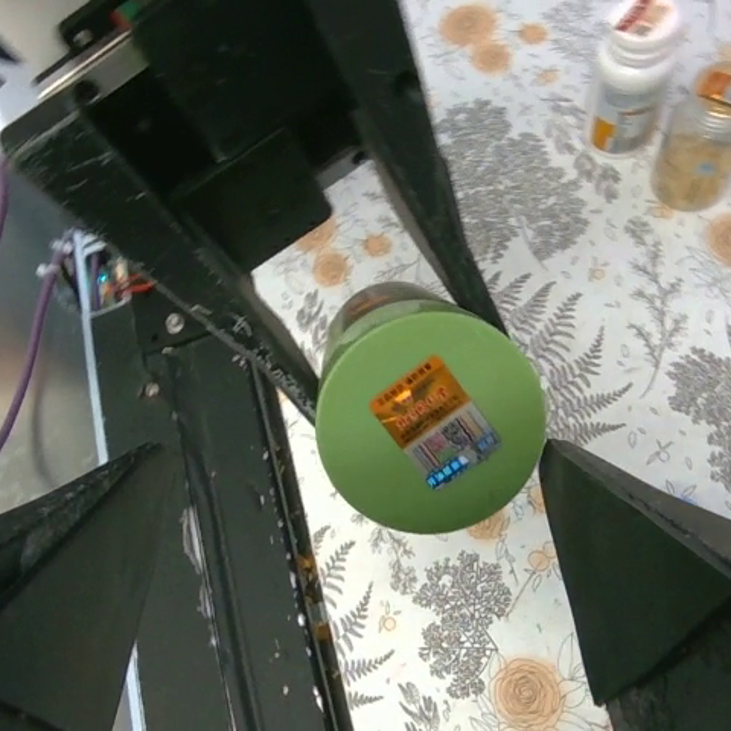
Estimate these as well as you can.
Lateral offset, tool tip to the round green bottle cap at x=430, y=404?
1.6 centimeters right
